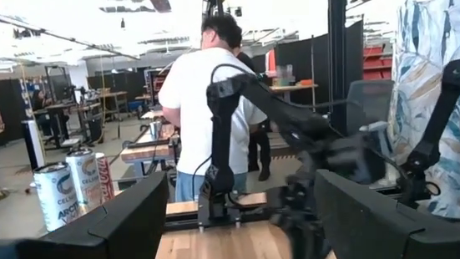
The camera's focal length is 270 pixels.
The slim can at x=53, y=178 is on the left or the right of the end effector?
left
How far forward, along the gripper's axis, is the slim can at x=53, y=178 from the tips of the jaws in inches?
about 11.7 inches
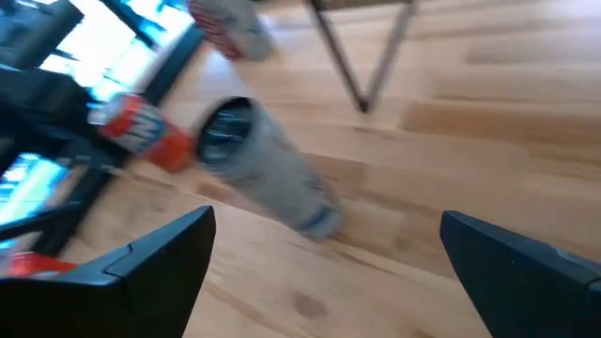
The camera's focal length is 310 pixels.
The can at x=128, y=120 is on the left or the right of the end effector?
left
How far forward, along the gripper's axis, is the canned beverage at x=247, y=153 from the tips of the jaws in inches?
about 3.1 inches
